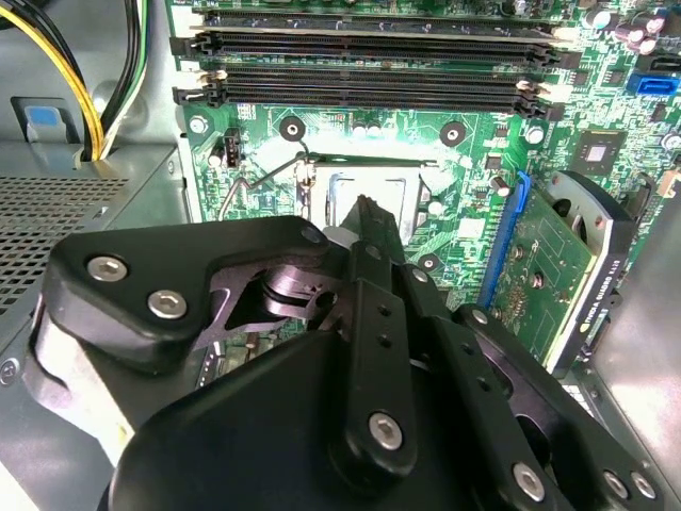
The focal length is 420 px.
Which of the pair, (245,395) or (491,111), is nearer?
(245,395)

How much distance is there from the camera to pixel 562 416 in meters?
0.096

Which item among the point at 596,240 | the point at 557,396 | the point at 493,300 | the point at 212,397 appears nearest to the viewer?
the point at 212,397

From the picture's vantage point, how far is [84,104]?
0.526ft

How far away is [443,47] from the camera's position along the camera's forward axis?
17.2 cm

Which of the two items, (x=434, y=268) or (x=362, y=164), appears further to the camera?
(x=434, y=268)

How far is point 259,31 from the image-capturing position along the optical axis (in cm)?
14.9

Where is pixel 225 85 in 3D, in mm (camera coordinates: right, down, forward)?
(-49, -73, 179)

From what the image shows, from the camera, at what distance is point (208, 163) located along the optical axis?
205 millimetres

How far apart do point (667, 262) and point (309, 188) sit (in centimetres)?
19.8

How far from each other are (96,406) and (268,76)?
150mm

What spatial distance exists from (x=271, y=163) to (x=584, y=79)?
146 mm

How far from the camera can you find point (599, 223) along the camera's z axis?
154 millimetres

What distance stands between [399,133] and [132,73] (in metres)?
0.118

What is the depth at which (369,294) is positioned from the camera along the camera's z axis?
0.327 ft

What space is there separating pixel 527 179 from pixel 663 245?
0.100 metres

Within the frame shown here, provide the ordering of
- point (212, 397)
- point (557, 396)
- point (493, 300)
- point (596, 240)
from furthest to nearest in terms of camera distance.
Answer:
point (493, 300) → point (596, 240) → point (557, 396) → point (212, 397)

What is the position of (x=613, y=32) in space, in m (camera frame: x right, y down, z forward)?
(0.113, -0.092, 0.172)

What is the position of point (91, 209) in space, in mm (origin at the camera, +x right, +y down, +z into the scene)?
(-93, -17, 155)

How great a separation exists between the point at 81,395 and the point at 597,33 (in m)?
0.216

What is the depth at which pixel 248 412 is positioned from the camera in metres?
0.067

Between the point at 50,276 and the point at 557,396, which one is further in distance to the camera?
the point at 557,396

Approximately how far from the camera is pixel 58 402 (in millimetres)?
79
